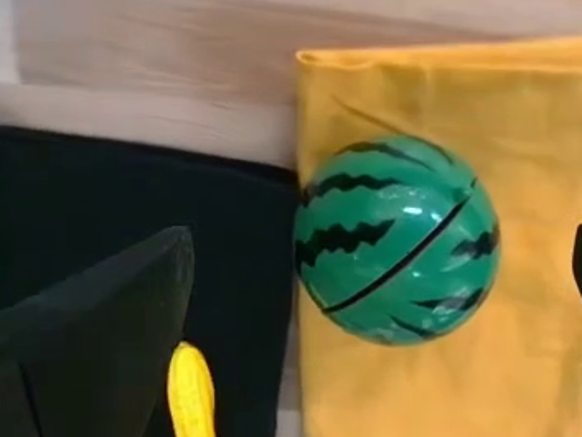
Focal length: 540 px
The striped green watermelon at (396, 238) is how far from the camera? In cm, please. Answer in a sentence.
The z-distance from the camera to the striped green watermelon at (396, 238) is 13.5cm.
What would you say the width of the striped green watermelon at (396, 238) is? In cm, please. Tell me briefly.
For the striped green watermelon at (396, 238), the width is 5.6cm.
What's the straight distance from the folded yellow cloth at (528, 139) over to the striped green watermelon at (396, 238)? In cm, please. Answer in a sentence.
The Euclidean distance from the folded yellow cloth at (528, 139) to the striped green watermelon at (396, 238) measures 7.7cm.
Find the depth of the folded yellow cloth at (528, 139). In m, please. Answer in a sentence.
The folded yellow cloth at (528, 139) has a depth from the camera of 0.186m.
